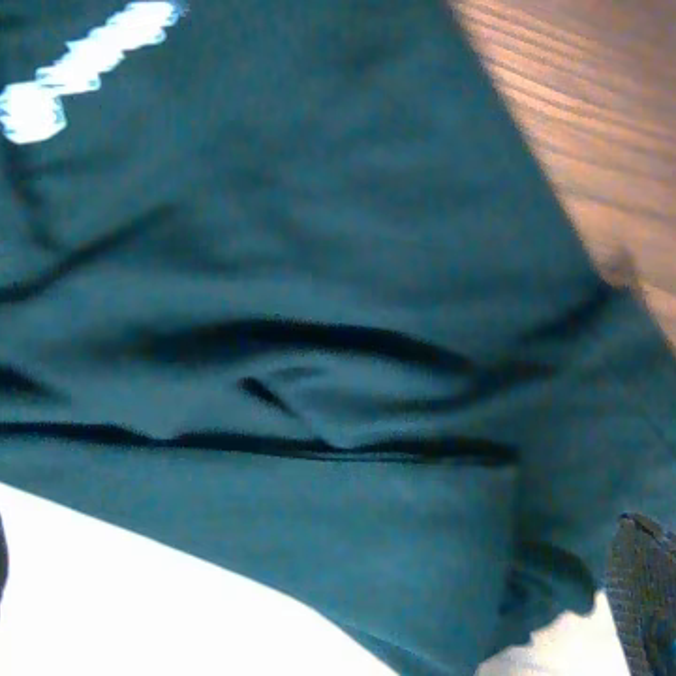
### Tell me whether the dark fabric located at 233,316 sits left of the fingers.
yes

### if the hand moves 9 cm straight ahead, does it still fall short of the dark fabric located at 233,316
yes

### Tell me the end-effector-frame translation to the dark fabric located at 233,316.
left by 3.6 cm, down by 4.2 cm and forward by 19.8 cm

